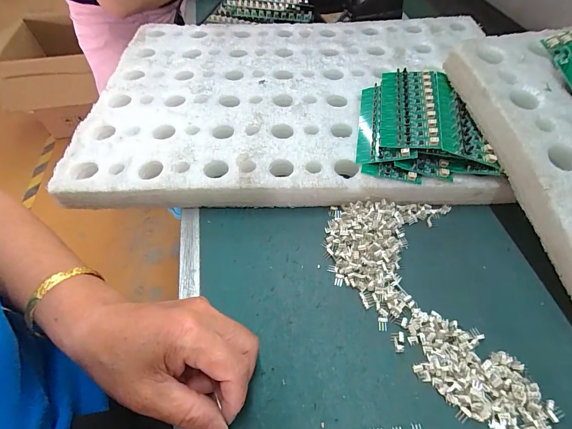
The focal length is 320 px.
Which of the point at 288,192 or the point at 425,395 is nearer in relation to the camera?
the point at 425,395

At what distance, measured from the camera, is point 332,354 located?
259mm

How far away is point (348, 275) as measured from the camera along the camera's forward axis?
0.963ft

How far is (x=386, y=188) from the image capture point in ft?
1.058

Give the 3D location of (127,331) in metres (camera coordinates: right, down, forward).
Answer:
(-0.102, 0.076, 0.210)

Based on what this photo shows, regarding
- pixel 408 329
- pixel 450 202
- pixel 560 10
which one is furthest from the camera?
pixel 560 10

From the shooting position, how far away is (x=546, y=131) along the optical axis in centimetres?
28.2

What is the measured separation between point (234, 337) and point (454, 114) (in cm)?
31.8

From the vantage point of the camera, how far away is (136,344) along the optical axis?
0.204m

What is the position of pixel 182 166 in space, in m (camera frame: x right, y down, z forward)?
(-0.111, -0.052, 0.345)

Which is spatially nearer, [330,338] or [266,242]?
[330,338]

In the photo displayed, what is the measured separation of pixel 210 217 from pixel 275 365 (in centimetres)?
16.6

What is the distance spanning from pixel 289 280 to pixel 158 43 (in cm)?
44.0

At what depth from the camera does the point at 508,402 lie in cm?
22.6

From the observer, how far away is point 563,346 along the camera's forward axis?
252 mm

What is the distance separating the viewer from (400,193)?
0.327 metres

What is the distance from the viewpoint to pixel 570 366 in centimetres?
24.2

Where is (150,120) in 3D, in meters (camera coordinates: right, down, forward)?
(-0.164, -0.114, 0.391)

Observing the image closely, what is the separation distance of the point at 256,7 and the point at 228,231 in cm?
48.6

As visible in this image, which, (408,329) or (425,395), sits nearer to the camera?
(425,395)

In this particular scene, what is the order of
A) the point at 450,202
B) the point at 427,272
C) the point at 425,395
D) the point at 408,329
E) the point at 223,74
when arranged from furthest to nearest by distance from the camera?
the point at 223,74 → the point at 450,202 → the point at 427,272 → the point at 408,329 → the point at 425,395

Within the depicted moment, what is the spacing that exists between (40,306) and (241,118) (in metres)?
0.268

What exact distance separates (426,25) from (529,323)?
0.485 meters
